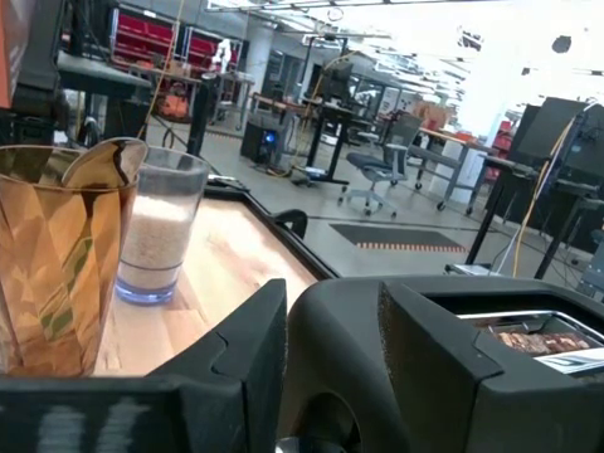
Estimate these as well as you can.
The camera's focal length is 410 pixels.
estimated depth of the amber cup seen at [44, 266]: 0.23 m
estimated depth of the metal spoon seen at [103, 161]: 0.25 m
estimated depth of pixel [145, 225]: 0.37 m
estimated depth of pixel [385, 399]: 0.13 m
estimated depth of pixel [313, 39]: 5.53 m
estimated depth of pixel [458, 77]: 5.44 m
